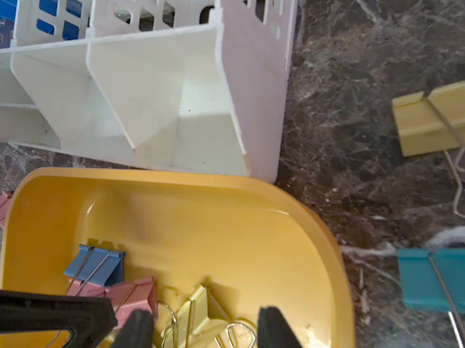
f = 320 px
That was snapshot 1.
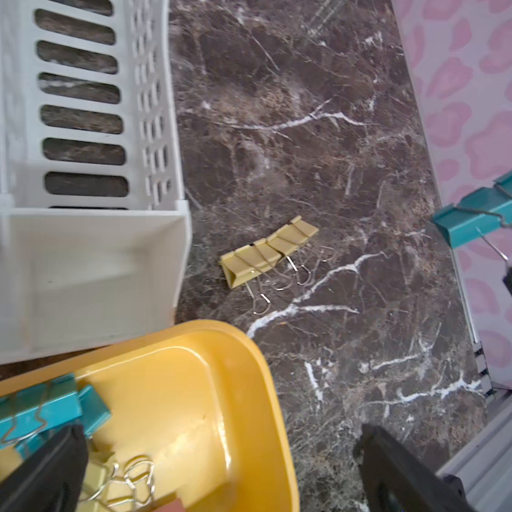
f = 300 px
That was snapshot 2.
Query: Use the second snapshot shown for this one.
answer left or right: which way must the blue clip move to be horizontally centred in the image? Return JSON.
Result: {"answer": "left"}
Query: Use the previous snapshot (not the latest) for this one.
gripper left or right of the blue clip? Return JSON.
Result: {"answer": "right"}
